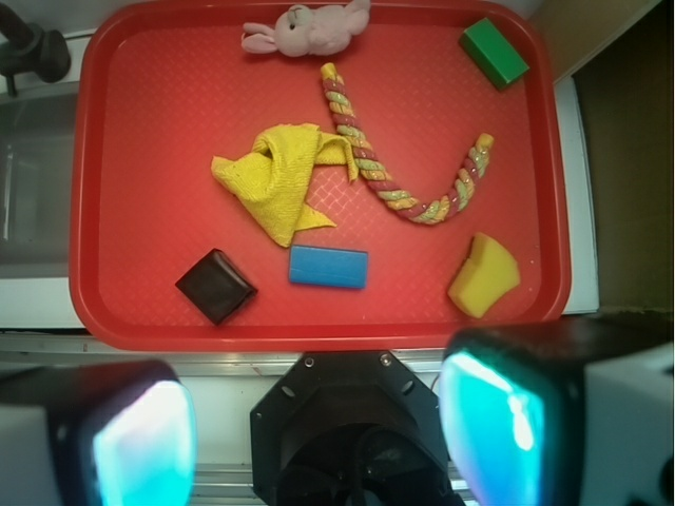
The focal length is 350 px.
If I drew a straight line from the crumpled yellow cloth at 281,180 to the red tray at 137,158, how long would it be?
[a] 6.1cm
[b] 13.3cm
b
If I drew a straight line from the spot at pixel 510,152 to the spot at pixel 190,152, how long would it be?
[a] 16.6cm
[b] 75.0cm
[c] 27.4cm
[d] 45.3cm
c
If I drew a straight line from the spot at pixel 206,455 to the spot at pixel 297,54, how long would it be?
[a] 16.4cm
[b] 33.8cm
b
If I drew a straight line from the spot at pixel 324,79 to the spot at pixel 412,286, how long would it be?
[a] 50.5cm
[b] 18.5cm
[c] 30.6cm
b
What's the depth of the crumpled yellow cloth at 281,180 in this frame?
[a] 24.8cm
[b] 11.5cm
a
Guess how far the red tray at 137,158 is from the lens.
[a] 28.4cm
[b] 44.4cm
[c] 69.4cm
a
